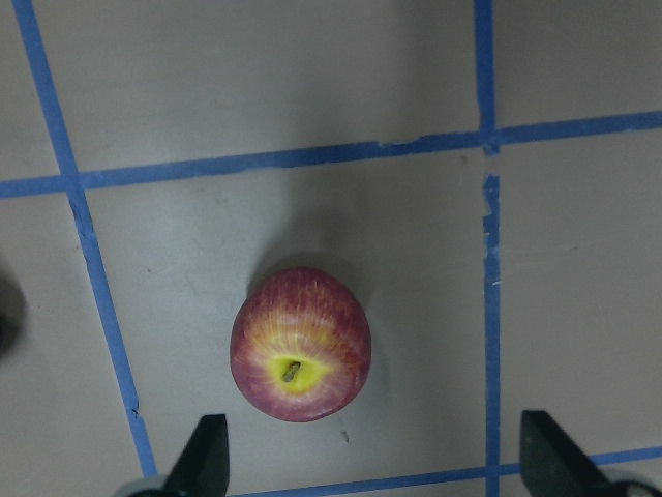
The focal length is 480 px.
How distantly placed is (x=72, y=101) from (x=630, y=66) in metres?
0.304

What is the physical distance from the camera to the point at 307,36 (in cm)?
25.2

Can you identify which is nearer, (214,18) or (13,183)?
(214,18)

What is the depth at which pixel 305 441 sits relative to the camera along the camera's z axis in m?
0.334

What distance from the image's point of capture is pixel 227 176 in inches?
10.75

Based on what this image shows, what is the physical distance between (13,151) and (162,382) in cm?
16.3

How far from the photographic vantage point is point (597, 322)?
314 mm

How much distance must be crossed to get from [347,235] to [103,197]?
141mm

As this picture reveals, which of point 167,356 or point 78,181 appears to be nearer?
point 78,181

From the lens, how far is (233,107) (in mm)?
261

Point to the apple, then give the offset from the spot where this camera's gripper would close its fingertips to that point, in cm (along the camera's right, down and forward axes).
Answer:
[299,345], offset (-3.0, -0.9, 8.4)

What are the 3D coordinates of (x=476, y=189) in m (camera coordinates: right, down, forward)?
(0.084, -0.035, 0.282)

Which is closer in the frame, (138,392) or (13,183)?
(13,183)

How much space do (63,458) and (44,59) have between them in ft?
0.844

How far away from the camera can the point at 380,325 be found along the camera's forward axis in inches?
12.12

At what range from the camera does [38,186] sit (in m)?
0.270

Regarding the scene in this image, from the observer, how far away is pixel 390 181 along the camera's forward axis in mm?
278

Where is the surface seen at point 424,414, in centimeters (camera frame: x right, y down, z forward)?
(6.3, 11.3, 33.1)
